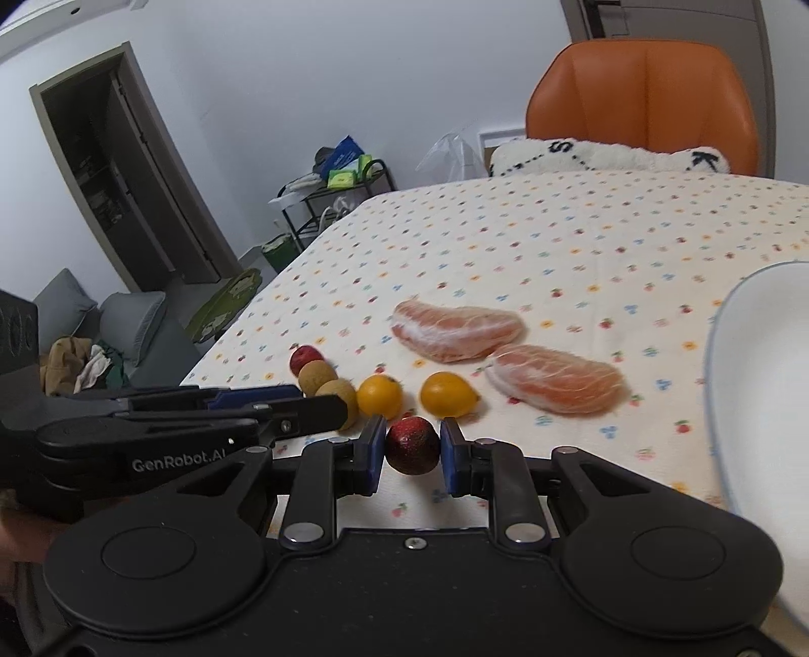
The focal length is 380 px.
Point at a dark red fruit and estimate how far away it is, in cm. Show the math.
Pixel: (412, 445)
Opposite edges: (412, 416), (412, 475)
Span in pixels = 475 − 416 = 59 px
True span ≈ 2.1 cm
Distance from the camera = focal length × true span ÷ span in pixels = 380 × 2.1 ÷ 59 = 13.5 cm
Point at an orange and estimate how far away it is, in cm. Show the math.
Pixel: (380, 395)
Opposite edges: (356, 392), (403, 400)
Span in pixels = √((403 − 356)² + (400 − 392)²) = 48 px
True span ≈ 2.5 cm
Distance from the camera = focal length × true span ÷ span in pixels = 380 × 2.5 ÷ 48 = 19.8 cm
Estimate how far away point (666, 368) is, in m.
0.16
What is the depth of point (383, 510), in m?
0.16
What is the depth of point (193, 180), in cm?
212.1
